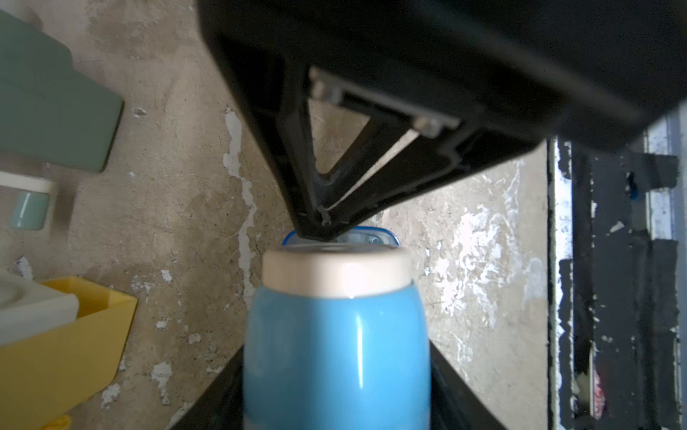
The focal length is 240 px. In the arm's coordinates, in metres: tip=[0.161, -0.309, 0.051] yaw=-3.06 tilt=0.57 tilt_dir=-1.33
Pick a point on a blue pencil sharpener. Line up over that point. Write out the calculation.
Blue pencil sharpener: at (337, 335)
Spot straight below the gripper: (341, 347)
Error right in the image: about 0.004 m
Error up in the image: about 0.021 m
Image right, in the arm's axes = (cos(yaw), sin(yaw)) = (cos(-3.06), sin(-3.06)) = (-0.997, -0.082)
Image up, in the arm's axes = (-sin(yaw), cos(yaw)) = (0.082, -0.997)
Move = error right * image right + error up * image up = 0.004 * (-0.997, -0.082) + 0.021 * (0.082, -0.997) = (-0.002, -0.021) m
Goal = tip + move = (0.161, -0.309) + (-0.002, -0.021) = (0.159, -0.330) m
Distance to move = sqrt((-0.002)^2 + (-0.021)^2) = 0.021 m
Already lined up (within 0.02 m)? 0.021 >= 0.02, so no
